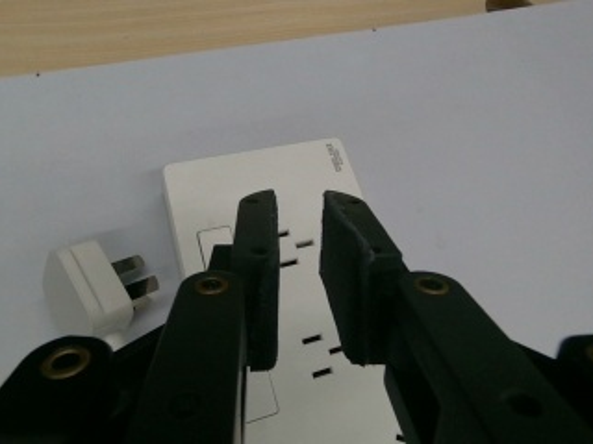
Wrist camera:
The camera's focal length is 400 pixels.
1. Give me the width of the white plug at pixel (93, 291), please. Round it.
0.04 m.
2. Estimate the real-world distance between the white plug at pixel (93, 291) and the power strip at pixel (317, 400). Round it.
0.09 m.
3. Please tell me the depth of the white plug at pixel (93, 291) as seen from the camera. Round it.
0.14 m.
